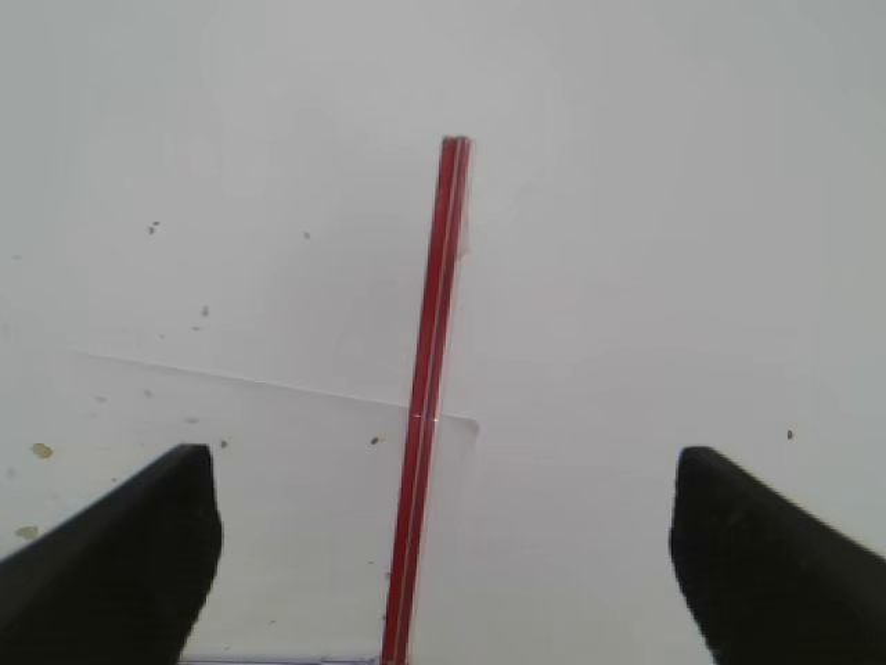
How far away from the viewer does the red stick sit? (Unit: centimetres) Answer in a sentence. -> From the lens, the red stick is about 25 centimetres away.
